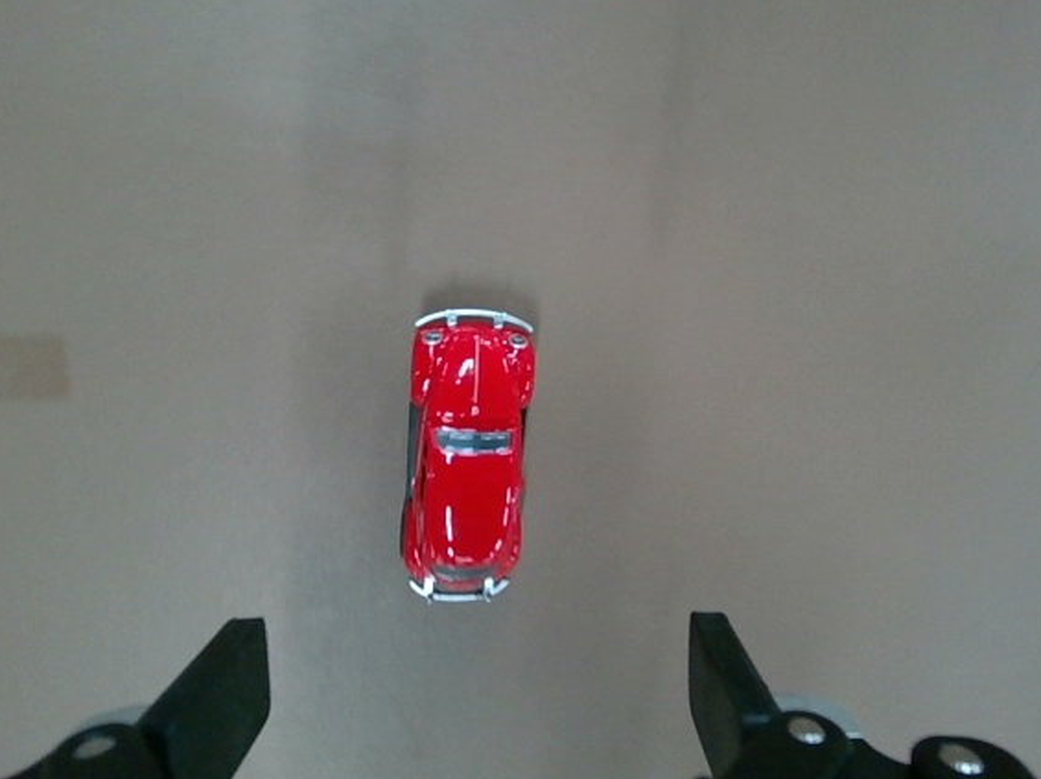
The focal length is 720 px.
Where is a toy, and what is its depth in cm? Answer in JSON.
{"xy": [474, 360], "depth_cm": 25.2}
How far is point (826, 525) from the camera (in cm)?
32.1
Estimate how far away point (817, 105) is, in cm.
27.6
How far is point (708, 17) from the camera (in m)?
0.26
